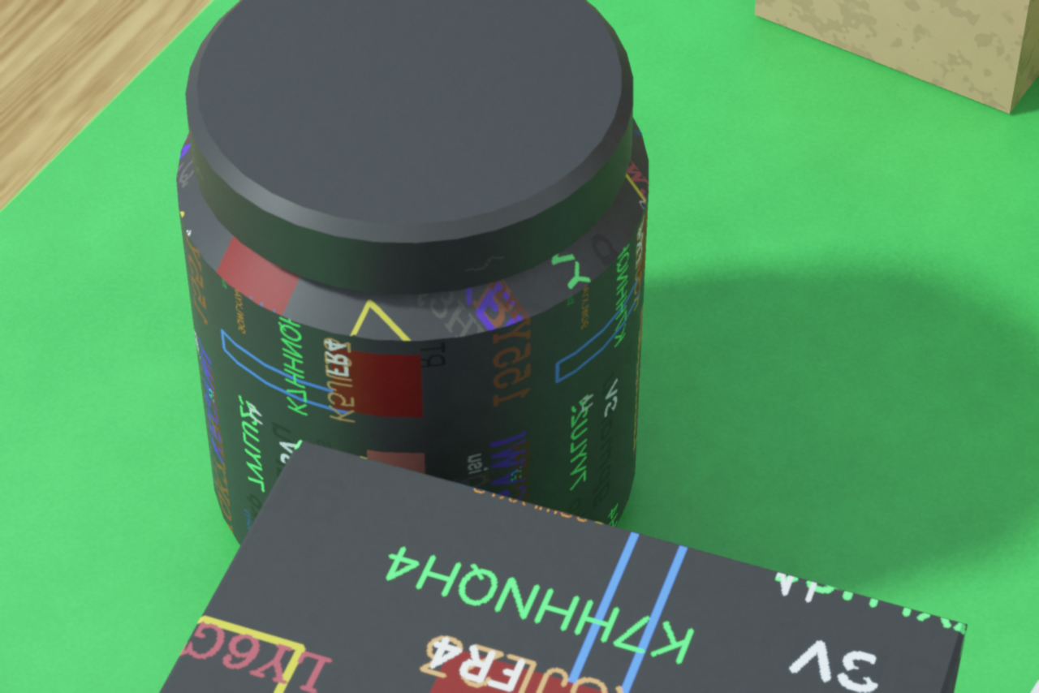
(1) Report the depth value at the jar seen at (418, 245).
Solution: about 40.2 centimeters
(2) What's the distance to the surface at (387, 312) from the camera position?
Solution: about 41.2 centimeters
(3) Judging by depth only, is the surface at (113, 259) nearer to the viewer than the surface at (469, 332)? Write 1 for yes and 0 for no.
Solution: 0
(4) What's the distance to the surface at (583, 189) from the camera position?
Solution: about 41.1 centimeters
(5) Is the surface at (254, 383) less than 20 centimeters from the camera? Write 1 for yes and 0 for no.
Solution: 0
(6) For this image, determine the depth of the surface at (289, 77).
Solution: about 42.4 centimeters
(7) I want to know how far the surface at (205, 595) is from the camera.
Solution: about 47.5 centimeters
